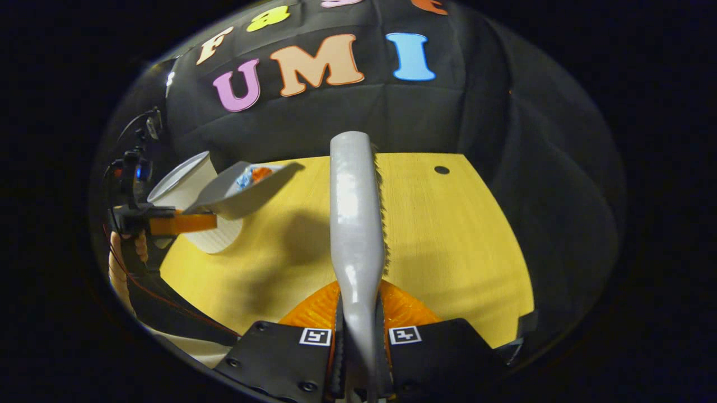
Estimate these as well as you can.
- 3D dist the surface at [284, 346] to the surface at [421, 332]: 5.7 cm
- the surface at [307, 333] distance to camera: 6.3 cm
- the surface at [421, 332] camera range: 6.0 cm
- distance camera to the surface at [284, 346]: 5.2 cm
